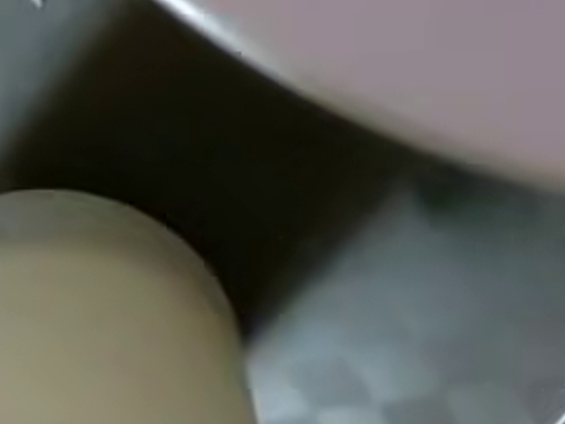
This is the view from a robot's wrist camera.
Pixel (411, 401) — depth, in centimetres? 12.9 centimetres
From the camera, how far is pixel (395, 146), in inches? 4.1 inches
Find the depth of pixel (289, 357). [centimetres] 12.9 centimetres
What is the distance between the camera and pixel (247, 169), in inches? 4.4 inches
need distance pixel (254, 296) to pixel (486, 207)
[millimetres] 40 millimetres
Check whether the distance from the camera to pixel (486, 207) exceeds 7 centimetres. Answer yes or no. yes
